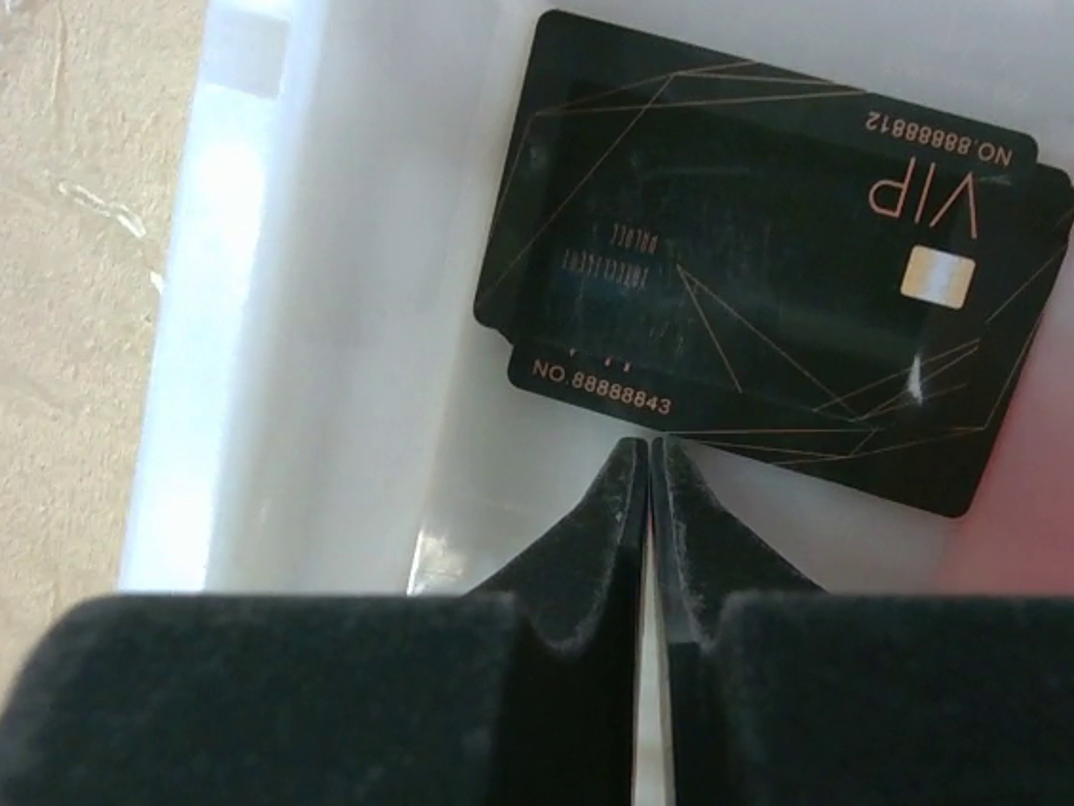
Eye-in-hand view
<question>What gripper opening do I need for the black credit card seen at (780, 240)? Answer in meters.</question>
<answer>0.067 m</answer>
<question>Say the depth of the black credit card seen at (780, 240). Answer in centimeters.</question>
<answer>14.6 cm</answer>
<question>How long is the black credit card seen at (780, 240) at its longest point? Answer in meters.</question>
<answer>0.099 m</answer>
